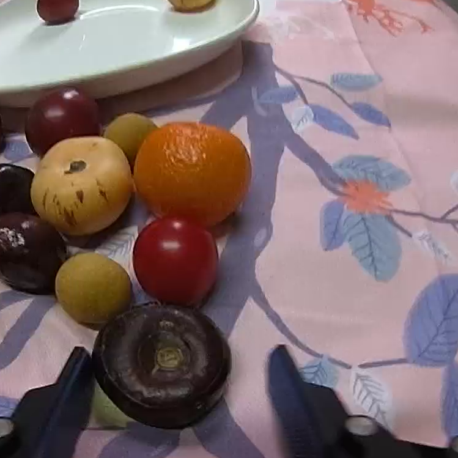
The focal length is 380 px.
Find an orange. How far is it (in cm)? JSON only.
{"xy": [191, 167], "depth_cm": 13.4}
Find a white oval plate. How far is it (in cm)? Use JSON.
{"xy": [126, 40], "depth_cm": 25.4}
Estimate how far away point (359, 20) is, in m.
0.278
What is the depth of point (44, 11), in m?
0.269
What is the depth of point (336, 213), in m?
0.157
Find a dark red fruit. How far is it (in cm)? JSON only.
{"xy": [59, 1], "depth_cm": 26.5}
